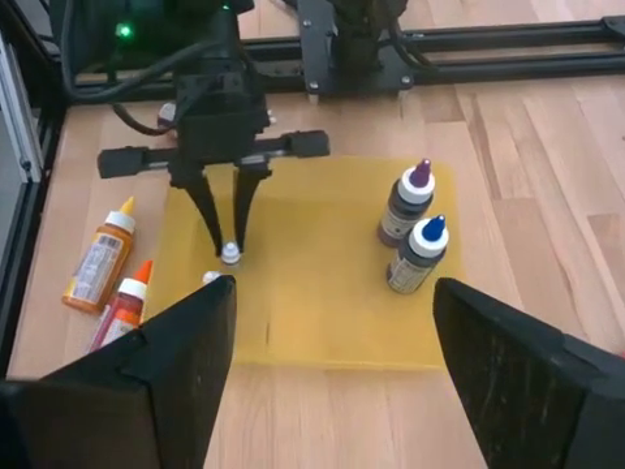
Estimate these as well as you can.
### Please compare point [501, 269] and point [192, 185] and say which is nearer to the camera. Tell me briefly.
Going with point [192, 185].

### Estimate how far from the lens point [406, 21] is. Tell me briefly.
57.0 cm, roughly.

### Please tell me whether point [383, 313] or point [361, 82] is farther from the camera. Answer in a sentence.
Point [361, 82] is farther.

### For this image, determine the depth of point [304, 407]. Answer in a sentence.
It's 35.5 cm away.

### How far is point [391, 214] from me, looking through this camera? Answer in a sentence.
I'd estimate 38.2 cm.

